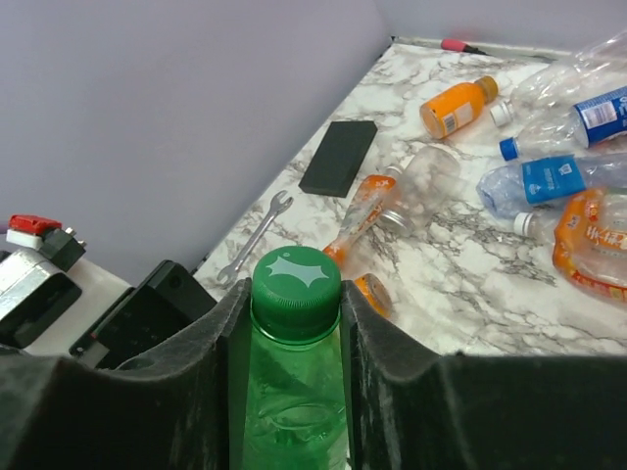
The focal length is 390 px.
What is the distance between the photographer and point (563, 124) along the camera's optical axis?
1.781 ft

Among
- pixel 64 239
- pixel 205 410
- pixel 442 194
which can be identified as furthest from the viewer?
pixel 442 194

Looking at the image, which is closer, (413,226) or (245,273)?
(413,226)

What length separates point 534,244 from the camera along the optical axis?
0.488 m

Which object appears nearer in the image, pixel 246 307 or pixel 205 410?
pixel 205 410

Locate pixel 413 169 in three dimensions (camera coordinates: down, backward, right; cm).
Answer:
(-11.0, -62.0, 15.7)

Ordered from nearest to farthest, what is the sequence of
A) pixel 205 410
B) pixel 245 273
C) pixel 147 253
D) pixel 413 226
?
1. pixel 205 410
2. pixel 413 226
3. pixel 245 273
4. pixel 147 253

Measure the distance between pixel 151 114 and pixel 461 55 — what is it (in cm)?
58.0

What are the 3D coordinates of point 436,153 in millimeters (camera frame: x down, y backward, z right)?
(-138, -626, 196)

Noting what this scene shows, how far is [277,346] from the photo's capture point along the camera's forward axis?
0.124 metres

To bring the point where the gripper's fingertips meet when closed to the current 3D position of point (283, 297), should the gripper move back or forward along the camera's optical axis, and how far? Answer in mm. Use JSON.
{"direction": "back", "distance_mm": 31}

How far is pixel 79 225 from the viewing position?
0.674m

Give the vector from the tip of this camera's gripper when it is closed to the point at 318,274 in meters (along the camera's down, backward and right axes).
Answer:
(-0.007, 0.022, 0.007)

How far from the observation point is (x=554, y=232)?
43.5 centimetres

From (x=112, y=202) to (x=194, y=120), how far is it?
21.0 centimetres

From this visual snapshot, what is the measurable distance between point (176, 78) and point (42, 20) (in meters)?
0.194

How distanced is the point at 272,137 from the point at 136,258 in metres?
0.374

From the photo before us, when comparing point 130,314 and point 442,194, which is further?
point 442,194

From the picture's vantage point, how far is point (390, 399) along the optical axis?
5.2cm

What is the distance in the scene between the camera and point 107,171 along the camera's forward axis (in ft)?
2.167

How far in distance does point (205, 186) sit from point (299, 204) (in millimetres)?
201

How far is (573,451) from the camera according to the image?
2.9cm

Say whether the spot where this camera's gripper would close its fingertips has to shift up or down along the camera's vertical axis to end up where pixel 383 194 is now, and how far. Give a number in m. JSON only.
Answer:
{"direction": "up", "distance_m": 0.085}

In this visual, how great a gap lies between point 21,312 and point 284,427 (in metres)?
0.142

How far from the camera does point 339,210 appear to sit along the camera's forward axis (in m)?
0.685

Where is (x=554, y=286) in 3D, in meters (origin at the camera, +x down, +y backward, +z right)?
(0.058, -0.452, 0.283)

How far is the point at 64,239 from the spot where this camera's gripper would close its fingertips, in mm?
132
